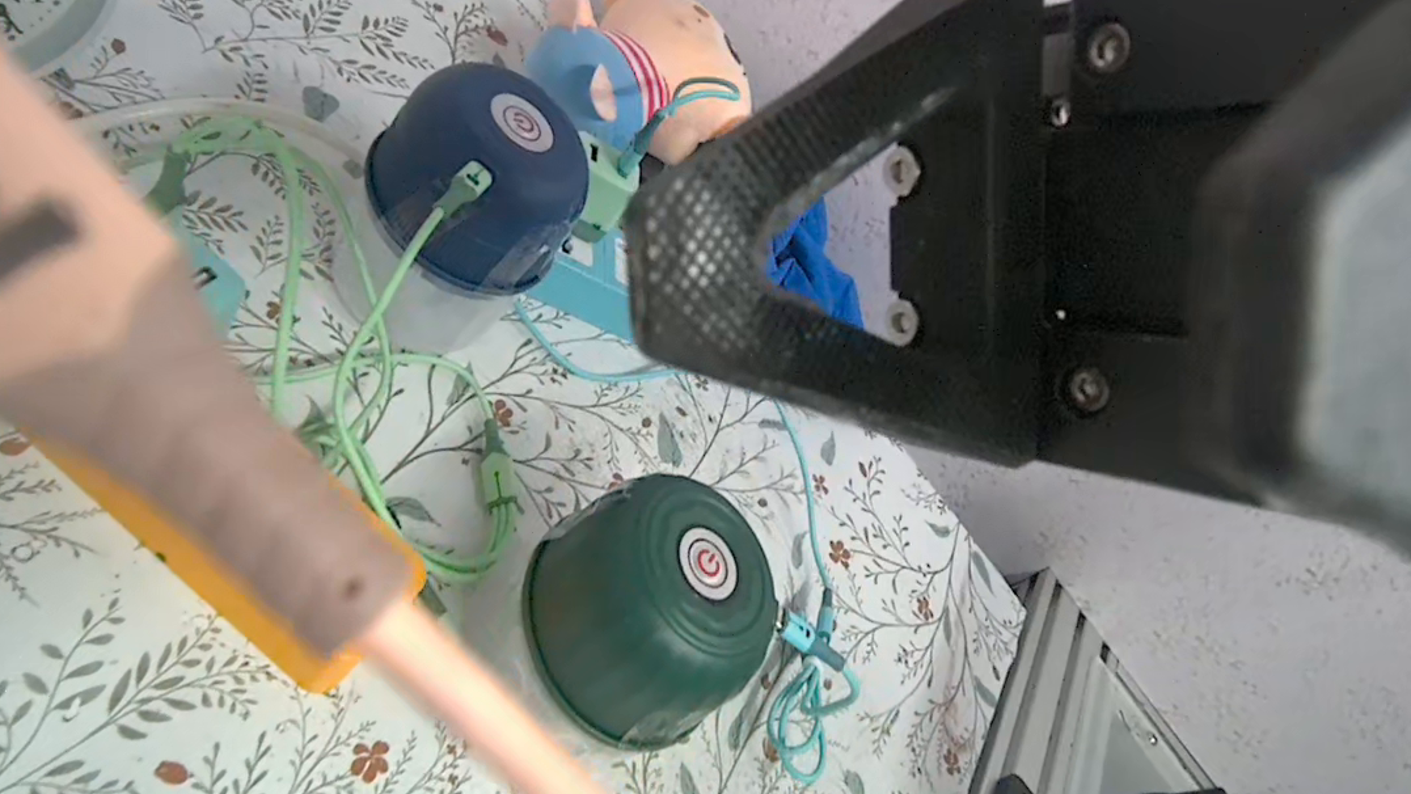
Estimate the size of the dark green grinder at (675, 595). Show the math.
True size ≈ 8.9 cm
Edge pixels: (543, 681), (757, 543)
Size in pixels = √((757 − 543)² + (681 − 543)²) = 255 px
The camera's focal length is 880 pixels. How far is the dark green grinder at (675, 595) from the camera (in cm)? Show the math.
Distance from the camera = focal length × true size ÷ size in pixels = 880 × 8.9 ÷ 255 = 30.7 cm
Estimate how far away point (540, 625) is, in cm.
30.8
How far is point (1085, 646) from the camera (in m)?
0.672
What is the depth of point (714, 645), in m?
0.300
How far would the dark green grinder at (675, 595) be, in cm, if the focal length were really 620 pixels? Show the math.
Distance from the camera = focal length × true size ÷ size in pixels = 620 × 8.9 ÷ 255 = 21.6 cm
